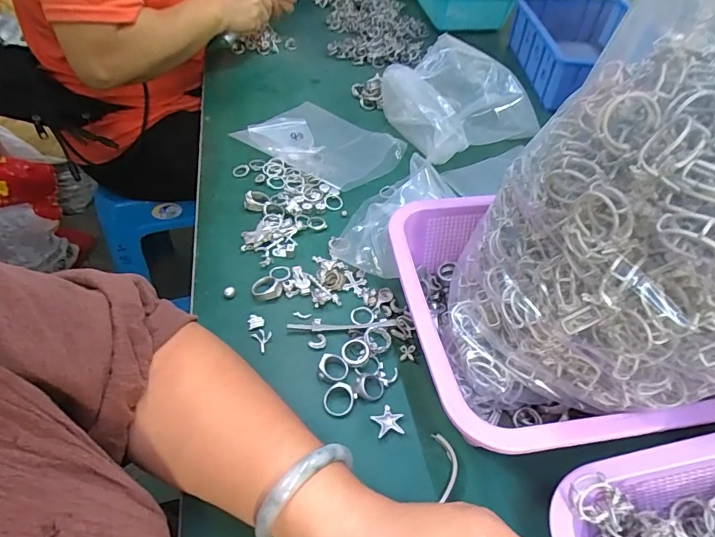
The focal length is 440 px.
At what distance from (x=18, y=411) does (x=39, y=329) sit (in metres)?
0.042

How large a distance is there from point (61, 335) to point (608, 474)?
0.310m

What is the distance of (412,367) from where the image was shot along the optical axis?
14.73 inches

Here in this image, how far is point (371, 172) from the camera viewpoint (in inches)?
20.92

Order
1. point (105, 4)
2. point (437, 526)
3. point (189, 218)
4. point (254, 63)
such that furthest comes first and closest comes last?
1. point (189, 218)
2. point (254, 63)
3. point (105, 4)
4. point (437, 526)

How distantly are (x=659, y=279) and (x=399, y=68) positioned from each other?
0.455 m

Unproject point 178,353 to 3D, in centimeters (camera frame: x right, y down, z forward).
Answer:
(-11.4, 5.4, 28.3)

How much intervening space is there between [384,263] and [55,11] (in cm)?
49.2

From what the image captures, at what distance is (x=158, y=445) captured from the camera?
266 millimetres

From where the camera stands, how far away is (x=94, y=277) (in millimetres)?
284

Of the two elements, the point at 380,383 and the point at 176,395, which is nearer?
the point at 176,395

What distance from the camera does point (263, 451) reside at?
251 mm

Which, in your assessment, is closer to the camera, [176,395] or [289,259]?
[176,395]

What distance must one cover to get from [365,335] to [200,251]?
0.628 ft

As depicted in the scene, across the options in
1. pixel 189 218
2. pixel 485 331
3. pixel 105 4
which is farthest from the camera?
pixel 189 218

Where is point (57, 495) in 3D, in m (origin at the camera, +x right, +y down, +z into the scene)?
(-0.126, 0.096, 0.187)

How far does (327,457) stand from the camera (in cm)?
25.1

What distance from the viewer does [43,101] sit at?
26.86 inches

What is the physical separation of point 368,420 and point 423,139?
404mm

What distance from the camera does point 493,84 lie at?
0.601 metres

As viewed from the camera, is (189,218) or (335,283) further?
(189,218)

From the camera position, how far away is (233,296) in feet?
1.351

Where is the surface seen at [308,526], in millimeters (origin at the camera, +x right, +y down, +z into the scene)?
(-25, 131, 226)
